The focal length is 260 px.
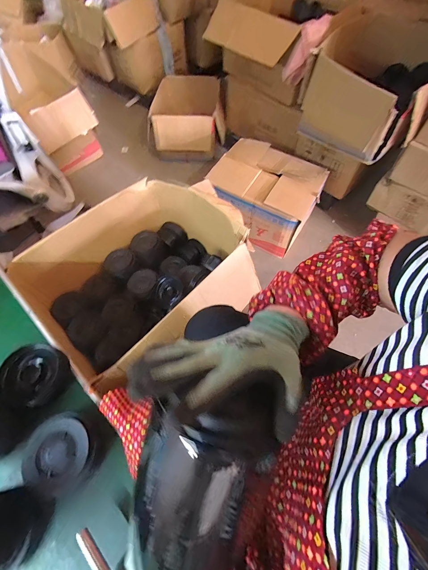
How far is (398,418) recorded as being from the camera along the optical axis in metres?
0.226

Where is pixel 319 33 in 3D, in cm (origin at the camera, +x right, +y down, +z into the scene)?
(47.3, -112.8, 114.8)

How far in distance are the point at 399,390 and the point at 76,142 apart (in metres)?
2.463

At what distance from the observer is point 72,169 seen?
6.910 feet

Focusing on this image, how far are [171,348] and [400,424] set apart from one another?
0.216 metres

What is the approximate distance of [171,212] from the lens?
104.4 centimetres

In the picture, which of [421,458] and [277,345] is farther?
[277,345]

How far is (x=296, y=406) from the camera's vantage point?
0.705 feet

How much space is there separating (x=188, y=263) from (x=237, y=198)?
58.0 centimetres

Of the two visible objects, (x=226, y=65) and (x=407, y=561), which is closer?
(x=407, y=561)

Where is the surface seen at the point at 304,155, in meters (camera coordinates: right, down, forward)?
(0.612, -0.883, 1.745)

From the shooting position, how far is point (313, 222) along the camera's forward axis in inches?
61.71

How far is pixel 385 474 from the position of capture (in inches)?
8.39

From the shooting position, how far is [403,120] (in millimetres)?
1076

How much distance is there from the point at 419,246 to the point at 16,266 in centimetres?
97.5

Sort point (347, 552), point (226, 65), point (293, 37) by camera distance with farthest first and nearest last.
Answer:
point (226, 65), point (293, 37), point (347, 552)

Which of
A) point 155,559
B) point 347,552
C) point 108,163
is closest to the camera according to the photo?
point 347,552

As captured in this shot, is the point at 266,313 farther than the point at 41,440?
No

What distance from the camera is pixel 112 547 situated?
435 mm

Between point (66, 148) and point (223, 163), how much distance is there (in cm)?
138.4

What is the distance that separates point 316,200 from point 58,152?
1963mm

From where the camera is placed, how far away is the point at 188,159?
2.172 m

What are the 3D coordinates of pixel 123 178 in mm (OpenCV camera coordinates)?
(-792, -929, 2236)
